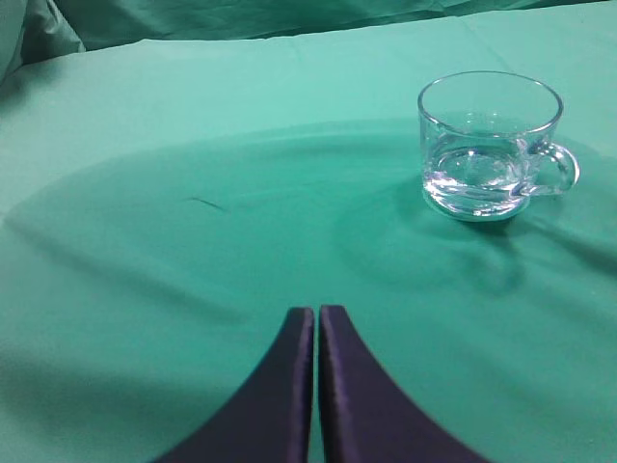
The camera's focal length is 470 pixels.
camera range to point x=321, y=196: 0.371 meters
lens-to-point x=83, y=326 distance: 0.292 meters
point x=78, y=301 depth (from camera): 0.308 meters
